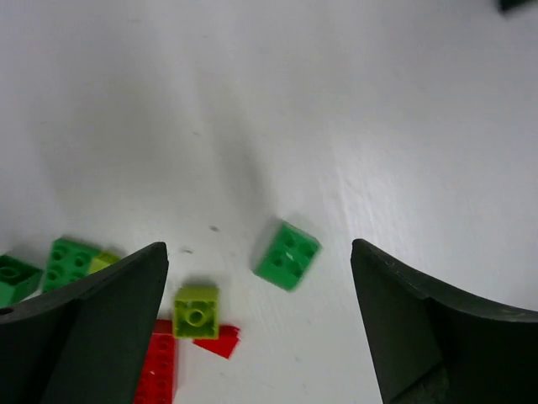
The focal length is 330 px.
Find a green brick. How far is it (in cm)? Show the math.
Location: (195, 319)
Edges: (195, 287), (195, 337)
Apparent span = 337 - 287 = 50 px
True span: about 3.6 cm
Depth = focal length * true span / apparent span = 330 * 3.6 / 50 = 23.8 cm
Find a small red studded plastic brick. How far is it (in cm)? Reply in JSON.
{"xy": [223, 347], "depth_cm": 25.2}
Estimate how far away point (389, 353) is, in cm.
10.2
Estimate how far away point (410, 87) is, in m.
0.24
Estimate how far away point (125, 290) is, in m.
0.10
